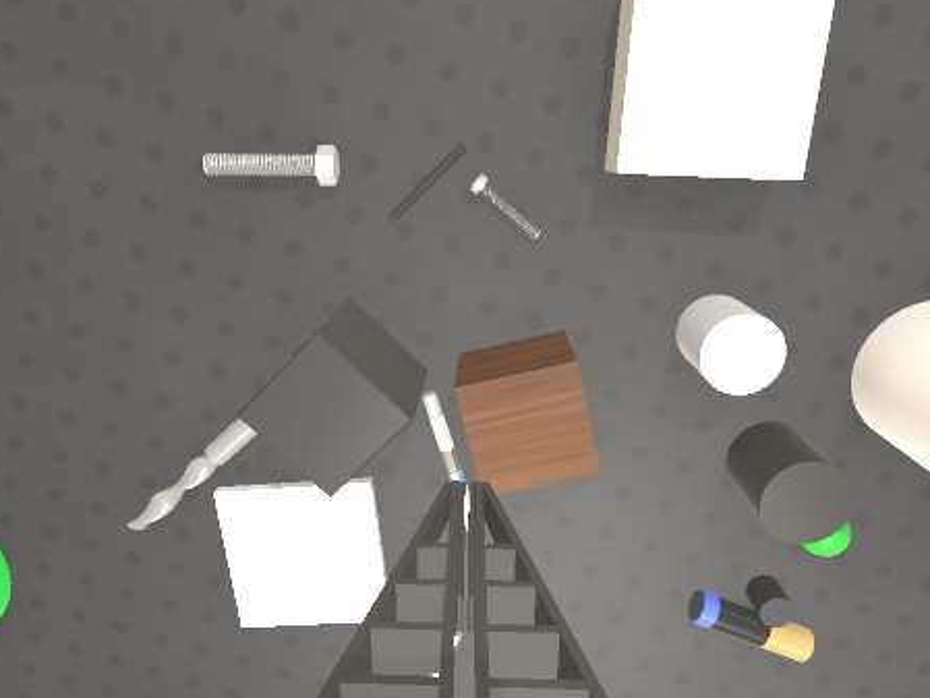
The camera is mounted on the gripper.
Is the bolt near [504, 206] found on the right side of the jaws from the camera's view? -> Yes.
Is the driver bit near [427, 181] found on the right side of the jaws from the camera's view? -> No.
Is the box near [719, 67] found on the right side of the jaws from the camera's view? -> Yes.
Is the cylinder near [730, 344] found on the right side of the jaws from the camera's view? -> Yes.
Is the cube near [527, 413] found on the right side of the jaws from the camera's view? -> Yes.
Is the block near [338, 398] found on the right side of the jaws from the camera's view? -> No.
